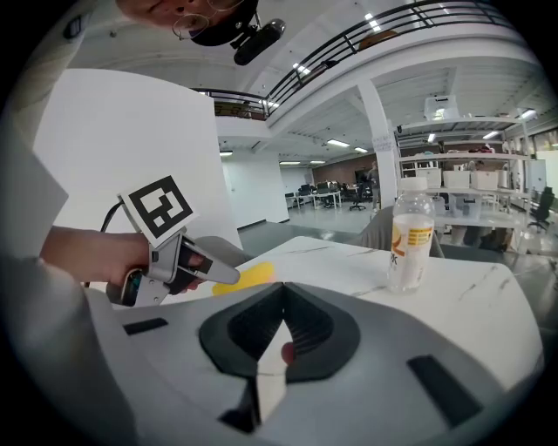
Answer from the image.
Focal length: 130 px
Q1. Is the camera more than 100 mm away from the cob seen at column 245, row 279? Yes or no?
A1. yes

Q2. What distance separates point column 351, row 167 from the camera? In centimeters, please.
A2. The range from the camera to point column 351, row 167 is 512.7 cm.

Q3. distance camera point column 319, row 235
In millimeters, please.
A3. In this image, the depth of point column 319, row 235 is roughly 2860 mm.

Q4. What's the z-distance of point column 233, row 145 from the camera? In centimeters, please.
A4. From the viewpoint of this photo, point column 233, row 145 is 348.7 cm away.

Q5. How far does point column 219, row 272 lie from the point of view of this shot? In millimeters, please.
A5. Along the camera's viewing axis, point column 219, row 272 is 167 mm out.

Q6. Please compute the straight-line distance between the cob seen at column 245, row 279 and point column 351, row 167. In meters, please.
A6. Between the cob seen at column 245, row 279 and point column 351, row 167, the distance is 6.232 m.

